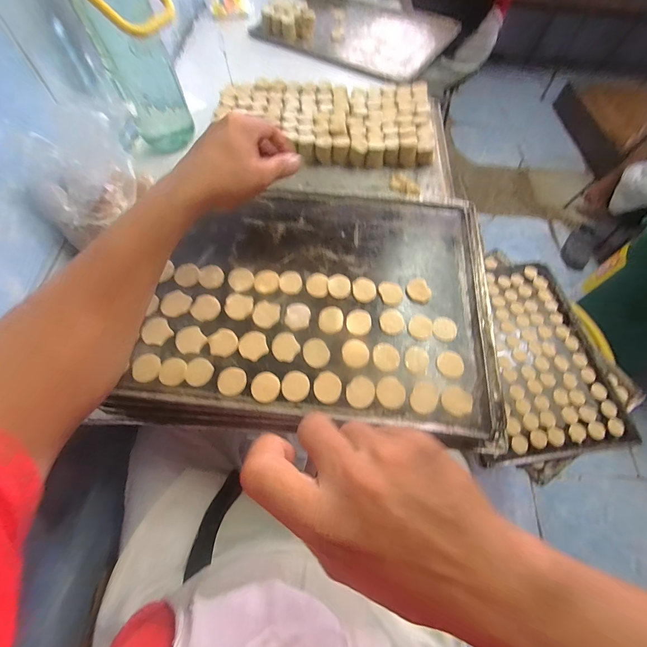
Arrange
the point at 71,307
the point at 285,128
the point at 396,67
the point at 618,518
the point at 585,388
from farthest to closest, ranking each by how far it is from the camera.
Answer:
the point at 618,518 > the point at 396,67 > the point at 585,388 > the point at 285,128 > the point at 71,307

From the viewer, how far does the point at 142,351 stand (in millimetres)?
356

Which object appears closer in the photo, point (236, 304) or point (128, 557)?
point (236, 304)

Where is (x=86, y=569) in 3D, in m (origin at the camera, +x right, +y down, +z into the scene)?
(-0.406, 0.420, 0.547)

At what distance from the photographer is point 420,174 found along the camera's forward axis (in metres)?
0.587

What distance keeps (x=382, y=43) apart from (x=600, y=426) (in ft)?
3.357

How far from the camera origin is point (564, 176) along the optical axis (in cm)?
191.8

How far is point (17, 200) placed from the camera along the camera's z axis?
0.402 metres

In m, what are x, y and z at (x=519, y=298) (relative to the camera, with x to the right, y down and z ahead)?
(0.468, -0.061, 0.763)

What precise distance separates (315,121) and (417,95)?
0.712 feet

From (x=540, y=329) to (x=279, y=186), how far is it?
647mm

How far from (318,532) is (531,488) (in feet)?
4.225

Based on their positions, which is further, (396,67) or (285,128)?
(396,67)

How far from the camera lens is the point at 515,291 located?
0.773 metres

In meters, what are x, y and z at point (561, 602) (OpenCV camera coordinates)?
(0.110, 0.129, 0.148)

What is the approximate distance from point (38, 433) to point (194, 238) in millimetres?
280

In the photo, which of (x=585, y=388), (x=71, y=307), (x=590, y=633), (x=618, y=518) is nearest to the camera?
(x=590, y=633)

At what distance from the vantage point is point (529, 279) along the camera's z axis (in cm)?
79.3

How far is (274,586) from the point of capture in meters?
0.292

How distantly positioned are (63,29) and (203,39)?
57.6 centimetres

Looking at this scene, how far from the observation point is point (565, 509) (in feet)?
3.508

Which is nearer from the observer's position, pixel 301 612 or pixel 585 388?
pixel 301 612

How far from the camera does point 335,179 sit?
593 mm
